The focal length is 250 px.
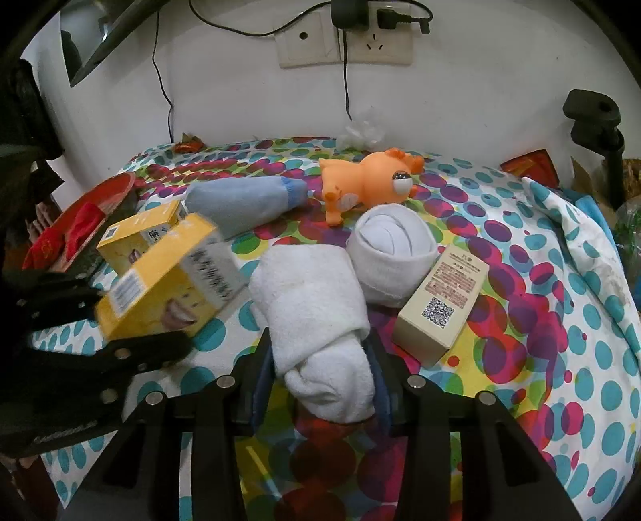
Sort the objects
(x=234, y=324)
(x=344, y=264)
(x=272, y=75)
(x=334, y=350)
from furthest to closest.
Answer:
(x=272, y=75) → (x=234, y=324) → (x=344, y=264) → (x=334, y=350)

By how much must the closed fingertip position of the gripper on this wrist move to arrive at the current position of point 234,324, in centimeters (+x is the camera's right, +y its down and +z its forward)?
(-5.4, -0.5, 1.4)

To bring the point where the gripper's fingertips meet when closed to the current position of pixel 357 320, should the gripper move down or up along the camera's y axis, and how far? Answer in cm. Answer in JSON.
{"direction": "up", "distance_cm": 1.8}

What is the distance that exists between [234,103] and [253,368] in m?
0.388

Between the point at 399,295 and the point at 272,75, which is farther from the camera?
the point at 272,75

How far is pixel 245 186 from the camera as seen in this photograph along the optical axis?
177 mm

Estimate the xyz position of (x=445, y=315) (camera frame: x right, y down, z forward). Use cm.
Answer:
(5.7, 2.0, 10.1)

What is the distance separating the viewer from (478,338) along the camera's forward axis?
0.384 ft

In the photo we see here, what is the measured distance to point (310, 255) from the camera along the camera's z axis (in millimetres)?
109

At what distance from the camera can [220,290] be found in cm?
13.9

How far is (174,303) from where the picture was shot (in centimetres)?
11.5

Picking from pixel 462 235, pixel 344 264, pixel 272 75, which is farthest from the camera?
pixel 272 75

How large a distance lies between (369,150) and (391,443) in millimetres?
287

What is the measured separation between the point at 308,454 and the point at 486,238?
0.193 m

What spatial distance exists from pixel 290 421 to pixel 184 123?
49.9cm

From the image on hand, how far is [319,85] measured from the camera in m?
0.253

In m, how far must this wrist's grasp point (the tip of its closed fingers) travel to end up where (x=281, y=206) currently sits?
0.111

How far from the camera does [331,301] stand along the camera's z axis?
9.5 cm

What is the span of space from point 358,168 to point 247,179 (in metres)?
0.088

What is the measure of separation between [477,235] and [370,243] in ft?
0.383

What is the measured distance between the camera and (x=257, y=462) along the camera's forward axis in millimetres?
90

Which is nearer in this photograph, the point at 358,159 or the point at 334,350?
the point at 334,350

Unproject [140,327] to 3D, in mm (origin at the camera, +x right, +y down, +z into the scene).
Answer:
(-93, 29, 100)

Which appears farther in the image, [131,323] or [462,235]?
[462,235]

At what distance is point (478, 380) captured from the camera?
10.2 centimetres

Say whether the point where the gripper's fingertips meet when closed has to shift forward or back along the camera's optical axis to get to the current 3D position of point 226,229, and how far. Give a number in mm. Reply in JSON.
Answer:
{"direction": "forward", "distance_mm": 54}

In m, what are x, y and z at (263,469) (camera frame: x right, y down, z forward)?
(-0.027, 0.094, 0.088)
